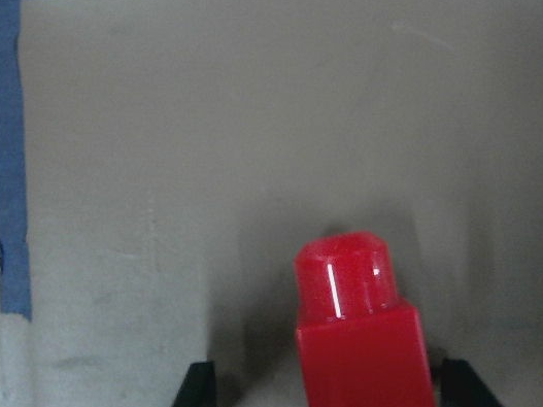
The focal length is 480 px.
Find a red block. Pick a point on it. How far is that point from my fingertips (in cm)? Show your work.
Where the fingertips would meet: pixel (328, 384), depth: about 16.0 cm
Red block: pixel (367, 374), depth: about 12.0 cm
Ahead = object depth - fingertip depth = 12.0 - 16.0 = -4.0 cm
Right of the fingertips: about 0.7 cm
Down from the fingertips: about -1.7 cm
Total distance = sqrt(ahead^2 + right^2 + down^2) = sqrt((-4.0)^2 + 0.7^2 + (-1.7)^2) = 4.4 cm
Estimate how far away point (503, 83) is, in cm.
14.7
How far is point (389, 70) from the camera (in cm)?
14.8
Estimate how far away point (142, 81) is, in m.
0.149
